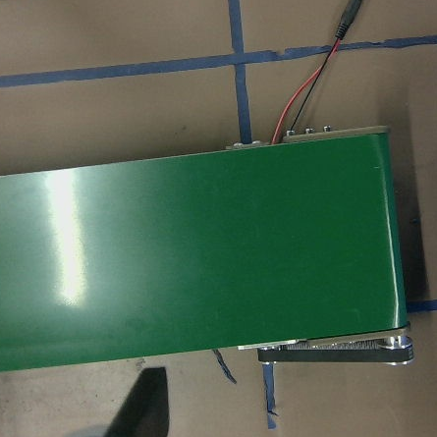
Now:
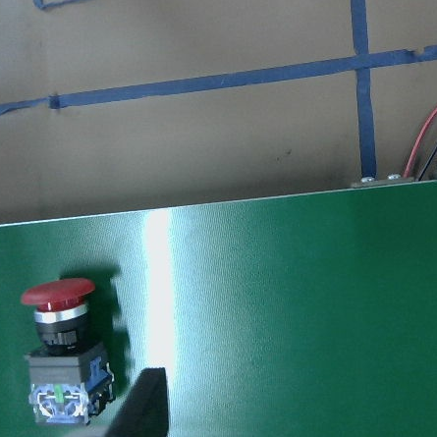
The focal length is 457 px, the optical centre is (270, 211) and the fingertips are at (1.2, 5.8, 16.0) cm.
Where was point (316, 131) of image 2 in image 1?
[205, 111]
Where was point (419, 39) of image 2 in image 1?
[280, 43]
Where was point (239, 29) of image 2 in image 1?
[141, 29]
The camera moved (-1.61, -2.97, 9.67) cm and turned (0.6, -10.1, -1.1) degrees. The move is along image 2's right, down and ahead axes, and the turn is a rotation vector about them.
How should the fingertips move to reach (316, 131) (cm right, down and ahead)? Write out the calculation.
Match in image 1: (205, 111)
Lens distortion: small
With the camera's turn undone = (205, 111) rotated by (-0.6, 10.1, 1.1) degrees = (288, 116)
Parallax in x = 288 - 316 = -28 px
Pixels from centre = 288 - 270 = 18 px
Depth = (focal length * move right - pixels from centre * move ahead) / parallax = (457 * (-1.61) - 18 * 9.67) / (-28) = (-735.77 - 174.06) / (-28) = -909.83 / (-28) = 32.5 cm
Right of the camera = (x - centre x) * depth / focal length = (316 - 270) * 32.5 / 457 = 3.3 cm
Down from the camera = (y - centre y) * depth / focal length = (131 - 211) * 32.5 / 457 = -5.7 cm
From the fingertips = (right, down, depth) - fingertips = (3.3, -5.7, 32.5) - (1.2, 5.8, 16.0) = (2.1, -11.5, 16.5) cm
If I closed now, would that point be between the fingertips? no
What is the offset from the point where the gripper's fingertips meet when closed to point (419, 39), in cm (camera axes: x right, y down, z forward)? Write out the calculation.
Match in image 1: (280, 43)
Lens distortion: small
With the camera's turn undone = (280, 43) rotated by (-0.6, 10.1, 1.1) degrees = (365, 46)
Parallax in x = 365 - 419 = -54 px
Pixels from centre = 365 - 270 = 95 px
Depth = (focal length * move right - pixels from centre * move ahead) / parallax = (457 * (-1.61) - 95 * 9.67) / (-54) = (-735.77 - 918.65) / (-54) = -1654.42 / (-54) = 30.6 cm
Right of the camera = (x - centre x) * depth / focal length = (419 - 270) * 30.6 / 457 = 10.0 cm
Down from the camera = (y - centre y) * depth / focal length = (39 - 211) * 30.6 / 457 = -11.5 cm
From the fingertips = (right, down, depth) - fingertips = (10.0, -11.5, 30.6) - (1.2, 5.8, 16.0) = (8.8, -17.3, 14.6) cm
If I closed now, would that point be between the fingertips? no
